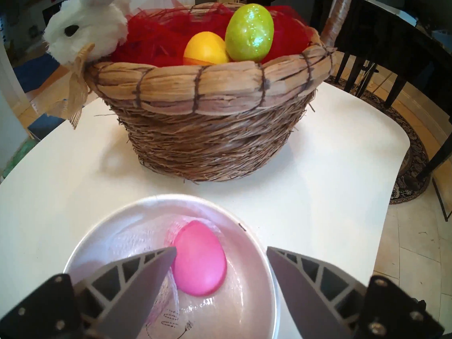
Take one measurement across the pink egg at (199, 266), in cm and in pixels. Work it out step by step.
Actual span ≈ 5.1 cm
Edge pixels: (199, 221), (199, 296)
Apparent span = 296 − 221 = 75 px
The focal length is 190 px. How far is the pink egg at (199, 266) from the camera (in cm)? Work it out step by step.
Distance from the camera = focal length × actual span / apparent span = 190 × 5.1 / 75 = 12.9 cm
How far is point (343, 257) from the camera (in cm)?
17.3
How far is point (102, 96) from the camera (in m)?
0.126
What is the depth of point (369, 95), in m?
1.794
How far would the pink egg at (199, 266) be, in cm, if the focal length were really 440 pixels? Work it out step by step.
Distance from the camera = focal length × actual span / apparent span = 440 × 5.1 / 75 = 29.9 cm
